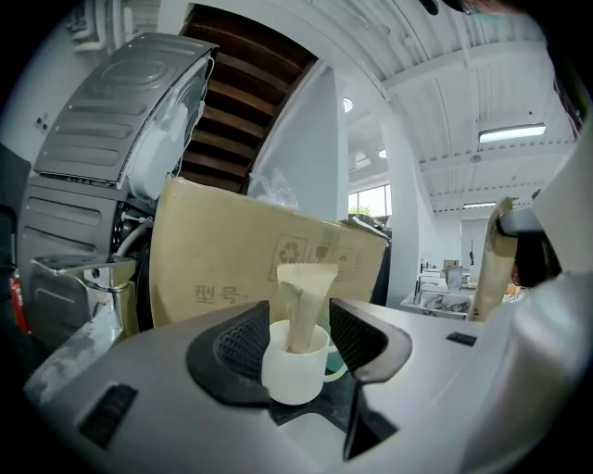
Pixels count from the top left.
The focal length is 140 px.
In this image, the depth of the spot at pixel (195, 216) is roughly 5.5 inches.
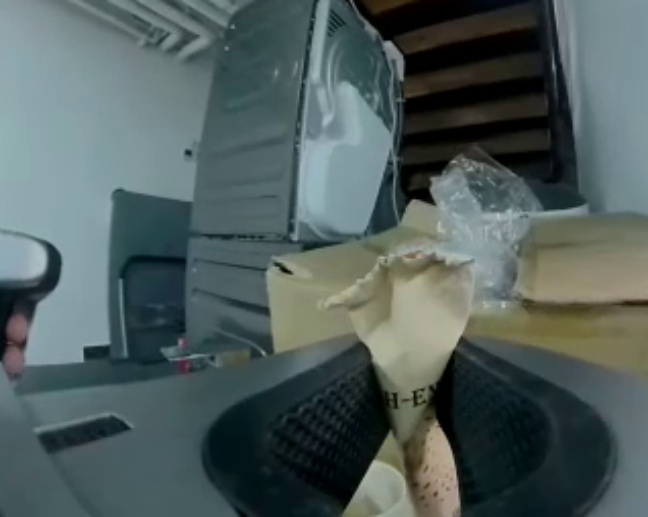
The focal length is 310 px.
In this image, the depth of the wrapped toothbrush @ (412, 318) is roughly 3.9 inches.
